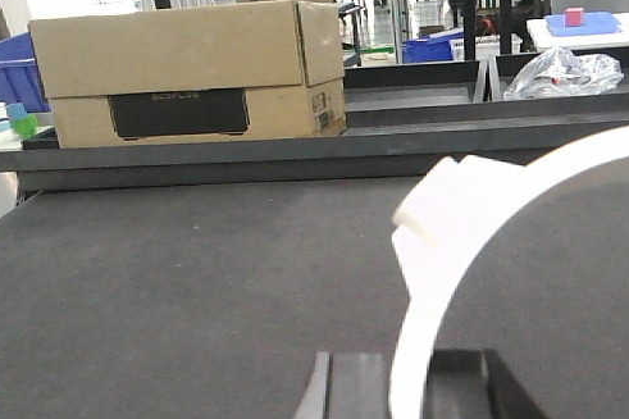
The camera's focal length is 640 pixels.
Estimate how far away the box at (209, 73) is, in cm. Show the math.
Actual span ≈ 49.1 cm
Endpoints: (43, 82), (341, 66)
Span in the image = √((341 − 43)² + (82 − 66)²) = 298 px
Depth = focal length × actual span ÷ span in the image = 640 × 49.1 ÷ 298 = 105.4 cm
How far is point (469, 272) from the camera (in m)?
0.76
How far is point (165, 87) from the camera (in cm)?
104.6
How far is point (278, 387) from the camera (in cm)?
59.1
